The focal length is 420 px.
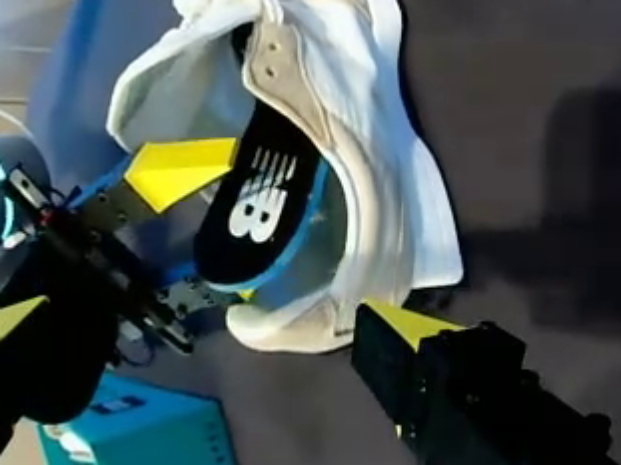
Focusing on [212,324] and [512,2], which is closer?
[512,2]

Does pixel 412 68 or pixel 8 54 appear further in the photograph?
pixel 8 54

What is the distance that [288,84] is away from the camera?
6.55 inches

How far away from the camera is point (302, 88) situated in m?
0.17

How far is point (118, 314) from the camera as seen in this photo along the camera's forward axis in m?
0.19

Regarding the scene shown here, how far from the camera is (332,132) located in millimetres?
171

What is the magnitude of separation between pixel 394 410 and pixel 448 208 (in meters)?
0.14

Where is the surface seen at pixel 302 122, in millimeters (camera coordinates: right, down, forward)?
(-3, -44, 167)

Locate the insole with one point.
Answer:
(258, 208)

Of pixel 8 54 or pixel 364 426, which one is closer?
pixel 364 426

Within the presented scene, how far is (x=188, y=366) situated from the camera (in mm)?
436

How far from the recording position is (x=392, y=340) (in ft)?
0.33

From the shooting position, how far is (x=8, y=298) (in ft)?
0.52

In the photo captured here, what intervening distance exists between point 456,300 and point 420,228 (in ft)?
0.18

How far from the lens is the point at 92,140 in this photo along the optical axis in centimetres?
54.7

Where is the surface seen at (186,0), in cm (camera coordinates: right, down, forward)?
(-6.6, -13.1, 20.6)

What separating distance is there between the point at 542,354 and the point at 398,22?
20.1cm

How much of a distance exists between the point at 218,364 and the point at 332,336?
0.24 meters
